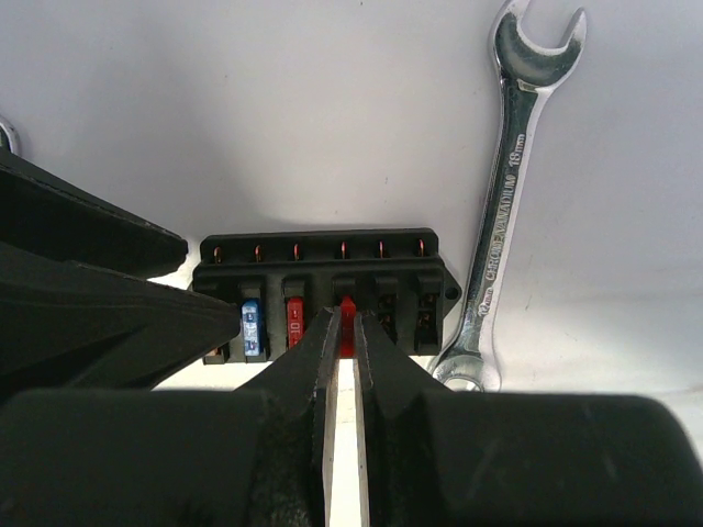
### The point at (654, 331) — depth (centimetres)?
19.6

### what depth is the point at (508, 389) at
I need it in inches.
7.9

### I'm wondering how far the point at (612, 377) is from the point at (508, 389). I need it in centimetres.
5.0

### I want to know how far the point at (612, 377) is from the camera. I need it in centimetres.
20.2

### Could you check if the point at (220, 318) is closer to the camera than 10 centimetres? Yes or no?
No.

